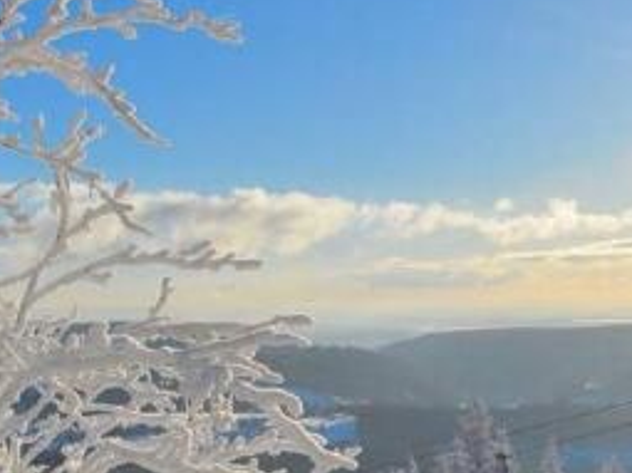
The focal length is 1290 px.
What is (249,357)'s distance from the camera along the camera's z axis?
13.6ft

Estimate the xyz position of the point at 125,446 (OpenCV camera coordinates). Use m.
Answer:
(-0.65, 0.71, 4.30)

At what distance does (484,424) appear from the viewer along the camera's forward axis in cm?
4385

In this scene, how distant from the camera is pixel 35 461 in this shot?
529 centimetres

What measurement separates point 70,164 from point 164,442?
3.68 ft

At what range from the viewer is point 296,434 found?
392 cm

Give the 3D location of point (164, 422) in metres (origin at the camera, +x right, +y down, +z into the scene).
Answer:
(-0.58, 0.71, 4.85)

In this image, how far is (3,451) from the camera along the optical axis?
17.8 feet

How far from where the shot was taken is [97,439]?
454 cm

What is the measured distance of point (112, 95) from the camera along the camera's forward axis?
14.4 feet

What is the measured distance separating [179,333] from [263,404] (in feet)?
1.78

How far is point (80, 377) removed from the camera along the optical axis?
186 inches

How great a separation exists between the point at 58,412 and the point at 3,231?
0.73m

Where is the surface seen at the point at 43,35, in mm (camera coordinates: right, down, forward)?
(-993, -732, 4651)

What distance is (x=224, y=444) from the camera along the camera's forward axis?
5068 millimetres
